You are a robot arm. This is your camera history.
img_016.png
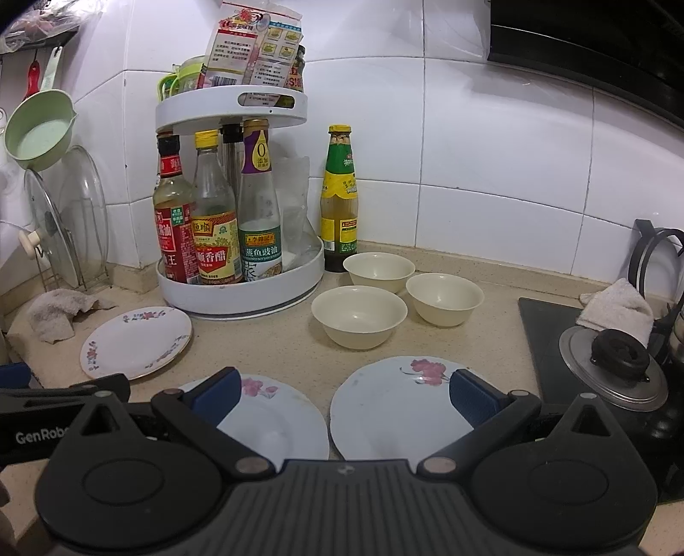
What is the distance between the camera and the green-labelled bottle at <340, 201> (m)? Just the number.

0.538

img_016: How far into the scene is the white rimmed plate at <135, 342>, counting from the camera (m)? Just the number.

0.367

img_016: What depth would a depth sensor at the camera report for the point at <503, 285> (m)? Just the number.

0.566

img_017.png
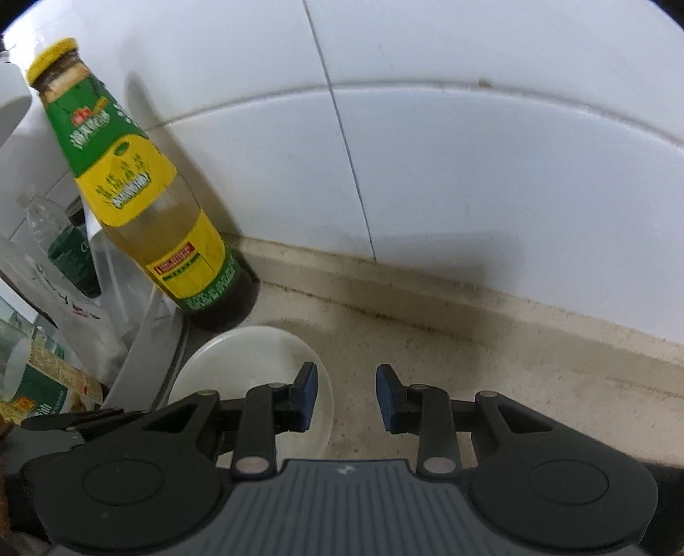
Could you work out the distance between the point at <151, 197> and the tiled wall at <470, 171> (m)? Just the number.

0.182

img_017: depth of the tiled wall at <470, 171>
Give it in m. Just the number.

0.131

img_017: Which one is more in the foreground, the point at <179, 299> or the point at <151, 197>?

point at <151, 197>

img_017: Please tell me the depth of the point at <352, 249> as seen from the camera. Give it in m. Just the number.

0.224

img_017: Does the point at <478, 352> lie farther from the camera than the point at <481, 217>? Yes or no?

Yes

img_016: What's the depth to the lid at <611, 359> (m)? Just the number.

0.300

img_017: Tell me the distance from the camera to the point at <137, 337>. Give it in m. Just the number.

0.211

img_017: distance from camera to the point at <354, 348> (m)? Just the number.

0.236

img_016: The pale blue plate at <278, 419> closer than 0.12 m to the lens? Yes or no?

No

